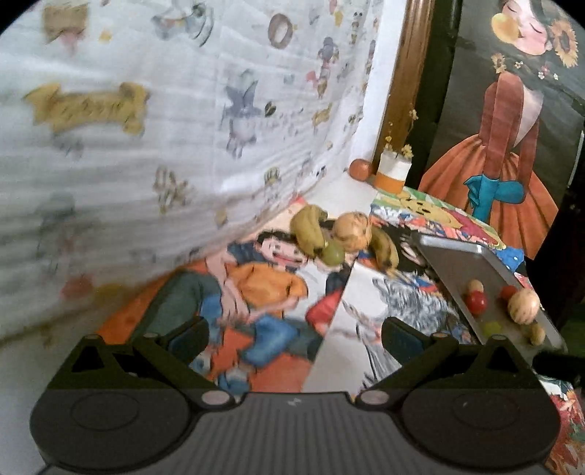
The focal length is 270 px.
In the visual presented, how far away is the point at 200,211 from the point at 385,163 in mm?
557

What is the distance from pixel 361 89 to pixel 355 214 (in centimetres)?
31.2

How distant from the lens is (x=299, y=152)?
31.9 centimetres

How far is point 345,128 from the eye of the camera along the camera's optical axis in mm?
464

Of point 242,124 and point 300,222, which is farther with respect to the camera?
point 300,222

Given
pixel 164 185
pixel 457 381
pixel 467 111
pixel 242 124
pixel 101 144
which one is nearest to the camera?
pixel 457 381

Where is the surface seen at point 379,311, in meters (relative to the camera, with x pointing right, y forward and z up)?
(0.084, 0.256, -0.058)

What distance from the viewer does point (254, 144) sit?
22.6 cm

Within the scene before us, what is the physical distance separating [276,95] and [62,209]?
199mm

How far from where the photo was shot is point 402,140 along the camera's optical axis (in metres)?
0.667

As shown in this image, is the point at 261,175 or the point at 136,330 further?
the point at 261,175

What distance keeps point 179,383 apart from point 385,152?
68.2 cm

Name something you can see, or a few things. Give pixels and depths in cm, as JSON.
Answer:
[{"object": "fruit-laden tray", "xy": [457, 263], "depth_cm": 39.4}]

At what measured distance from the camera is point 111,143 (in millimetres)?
109

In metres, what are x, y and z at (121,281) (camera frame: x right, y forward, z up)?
(-0.118, 0.157, -0.019)

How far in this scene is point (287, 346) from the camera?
0.201 m

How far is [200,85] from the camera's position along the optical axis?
14.2 cm

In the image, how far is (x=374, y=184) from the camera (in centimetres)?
66.9
